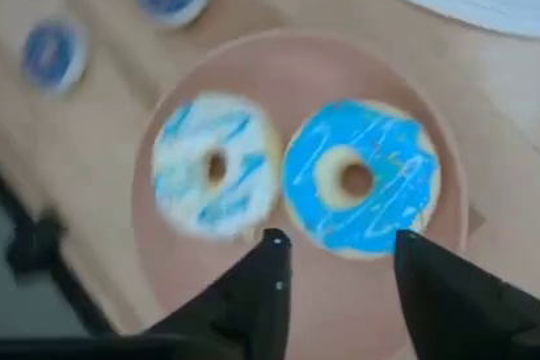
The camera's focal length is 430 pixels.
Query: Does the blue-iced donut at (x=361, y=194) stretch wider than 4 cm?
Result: yes
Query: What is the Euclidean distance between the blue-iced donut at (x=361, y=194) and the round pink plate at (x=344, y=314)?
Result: 7.2 cm
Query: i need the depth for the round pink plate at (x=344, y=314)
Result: 23.4 cm
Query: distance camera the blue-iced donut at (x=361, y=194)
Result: 21.0 cm
